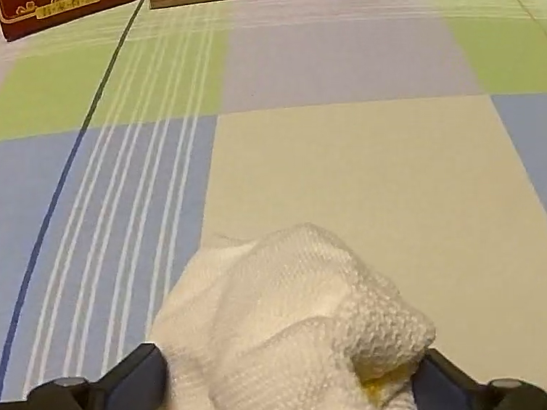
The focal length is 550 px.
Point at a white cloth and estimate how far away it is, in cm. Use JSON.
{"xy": [269, 330], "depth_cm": 12.4}
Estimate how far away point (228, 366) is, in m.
0.12
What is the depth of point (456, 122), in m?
0.26
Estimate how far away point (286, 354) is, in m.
0.12
